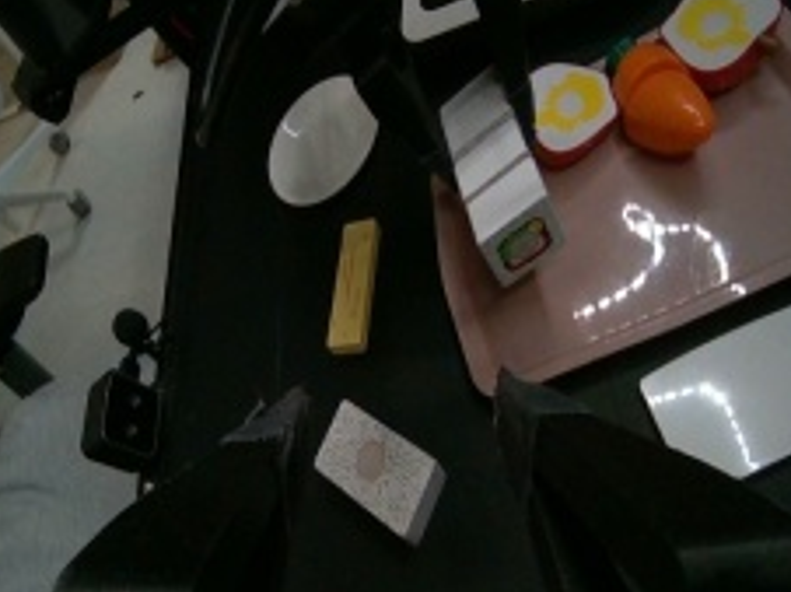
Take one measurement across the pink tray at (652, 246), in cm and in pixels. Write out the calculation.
Actual span ≈ 10.7 cm
Opposite edges: (610, 141), (699, 315)
Span in the image = √((699 - 610)² + (315 - 141)²) = 195 px
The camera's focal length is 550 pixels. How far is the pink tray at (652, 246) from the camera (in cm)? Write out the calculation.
Depth = focal length × actual span / span in the image = 550 × 10.7 / 195 = 30.2 cm
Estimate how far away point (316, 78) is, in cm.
51.8
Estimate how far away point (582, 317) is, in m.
0.319
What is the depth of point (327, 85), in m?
0.492
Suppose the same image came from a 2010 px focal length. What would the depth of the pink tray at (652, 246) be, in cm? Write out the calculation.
Depth = focal length × actual span / span in the image = 2010 × 10.7 / 195 = 110.3 cm
